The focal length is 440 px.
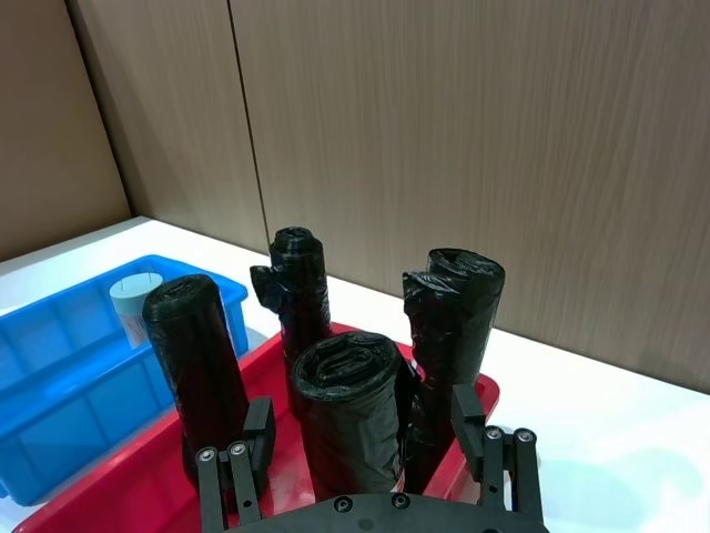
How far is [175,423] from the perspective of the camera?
0.282 m

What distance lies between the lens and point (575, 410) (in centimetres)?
36.4

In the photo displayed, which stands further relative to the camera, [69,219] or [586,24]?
[69,219]

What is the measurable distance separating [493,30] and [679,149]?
17.1 cm

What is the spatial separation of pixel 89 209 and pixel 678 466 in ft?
3.086

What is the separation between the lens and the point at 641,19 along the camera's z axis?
30.0cm

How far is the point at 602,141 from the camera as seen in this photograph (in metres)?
0.344

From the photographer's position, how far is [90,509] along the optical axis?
0.800ft

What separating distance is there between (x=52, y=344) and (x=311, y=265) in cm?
32.8

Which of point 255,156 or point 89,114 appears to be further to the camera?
point 89,114

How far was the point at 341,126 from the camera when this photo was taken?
0.497 metres

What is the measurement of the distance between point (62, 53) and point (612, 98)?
837 mm

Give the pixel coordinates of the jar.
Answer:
[137,301]

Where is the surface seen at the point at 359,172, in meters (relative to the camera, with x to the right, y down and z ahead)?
(0.008, -0.109, 0.507)

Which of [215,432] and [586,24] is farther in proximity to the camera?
[586,24]

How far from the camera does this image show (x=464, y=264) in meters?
0.258

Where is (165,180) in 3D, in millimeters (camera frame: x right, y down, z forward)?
(-336, -155, 780)

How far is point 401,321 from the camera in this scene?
19.69 inches
